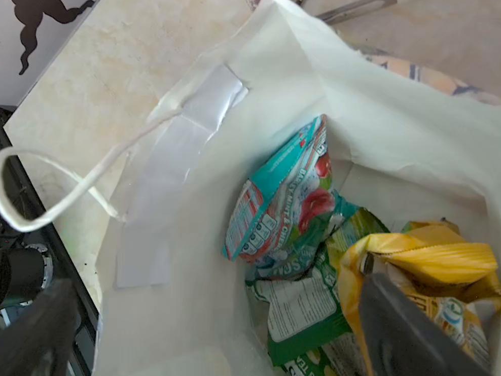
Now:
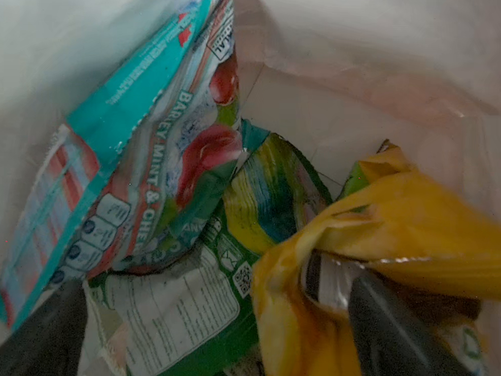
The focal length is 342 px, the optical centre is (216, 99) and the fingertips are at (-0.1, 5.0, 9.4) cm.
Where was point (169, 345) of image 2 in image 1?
[292, 321]
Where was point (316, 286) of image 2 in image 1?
[368, 266]
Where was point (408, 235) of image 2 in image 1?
[412, 240]
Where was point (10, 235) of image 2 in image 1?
[227, 226]
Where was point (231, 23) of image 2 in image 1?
[325, 137]
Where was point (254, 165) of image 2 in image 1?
[347, 226]
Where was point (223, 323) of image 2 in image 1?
[326, 315]
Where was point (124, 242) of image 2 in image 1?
[273, 240]
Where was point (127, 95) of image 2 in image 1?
[276, 168]
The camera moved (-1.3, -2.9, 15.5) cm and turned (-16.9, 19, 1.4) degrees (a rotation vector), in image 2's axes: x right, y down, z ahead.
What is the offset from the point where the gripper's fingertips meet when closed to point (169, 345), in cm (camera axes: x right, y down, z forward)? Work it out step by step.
Match in image 1: (292, 321)
Lens distortion: small
Corrected for the turn = (292, 321) rotated by (16.9, -19, -1.4) degrees = (178, 194)
Disparity in y = 194 - 345 = -151 px
Pixels from centre = 194 - 99 = 95 px
Depth = (focal length * move down - pixels from centre * move ahead) / disparity = (342 * (-2.9) - 95 * 15.5) / (-151) = (-991.8 - 1472.5) / (-151) = -2464.3 / (-151) = 16.3 cm
Right of the camera ≈ -2.2 cm
Down from the camera ≈ 11.0 cm
From the fingertips = (right, down, depth) - fingertips = (-2.2, 11.0, 16.3) - (-0.1, 5.0, 9.4) = (-2.1, 6.0, 6.9) cm
Would closing now pinch that exact spot? no
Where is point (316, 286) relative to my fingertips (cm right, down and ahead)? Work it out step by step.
Match in image 1: (368, 266)
Lens distortion: small
Corrected for the turn = (368, 266) rotated by (16.9, -19, -1.4) degrees = (240, 143)
Disparity in y = 143 - 286 = -143 px
Pixels from centre = 143 - 99 = 44 px
Depth = (focal length * move down - pixels from centre * move ahead) / disparity = (342 * (-2.9) - 44 * 15.5) / (-143) = (-991.8 - 682) / (-143) = -1673.8 / (-143) = 11.7 cm
Right of the camera ≈ 3.4 cm
Down from the camera ≈ 6.0 cm
From the fingertips = (right, down, depth) - fingertips = (3.4, 6.0, 11.7) - (-0.1, 5.0, 9.4) = (3.5, 1.0, 2.3) cm
Would closing now pinch that exact spot? no
